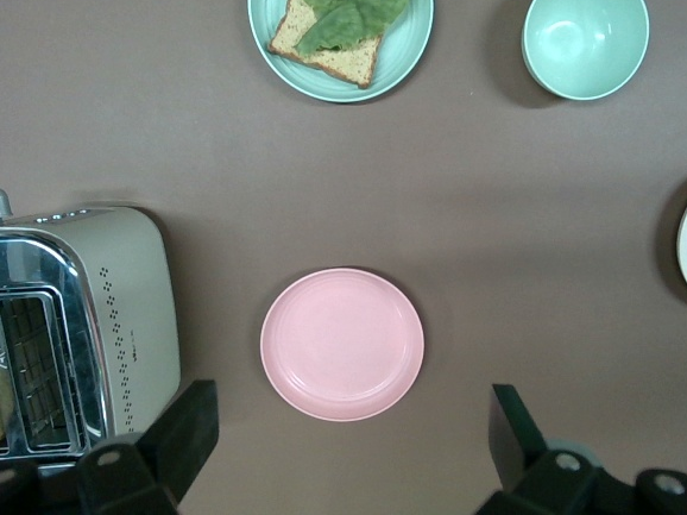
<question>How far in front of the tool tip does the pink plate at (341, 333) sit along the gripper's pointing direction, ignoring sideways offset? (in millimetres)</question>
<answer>Approximately 405mm.</answer>
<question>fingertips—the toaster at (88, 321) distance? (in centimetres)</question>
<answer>Approximately 32.3cm.</answer>
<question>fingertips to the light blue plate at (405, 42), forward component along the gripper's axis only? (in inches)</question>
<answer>Approximately 14.6in.</answer>
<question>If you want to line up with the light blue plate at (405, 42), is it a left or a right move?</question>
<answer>Right.</answer>
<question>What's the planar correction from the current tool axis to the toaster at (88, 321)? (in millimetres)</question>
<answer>Left by 238mm and down by 30mm.</answer>
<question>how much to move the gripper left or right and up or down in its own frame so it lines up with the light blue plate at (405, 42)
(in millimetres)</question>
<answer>Right by 34mm and up by 245mm.</answer>
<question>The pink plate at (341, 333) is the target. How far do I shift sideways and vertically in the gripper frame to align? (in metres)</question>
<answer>Left by 0.043m and down by 0.097m.</answer>
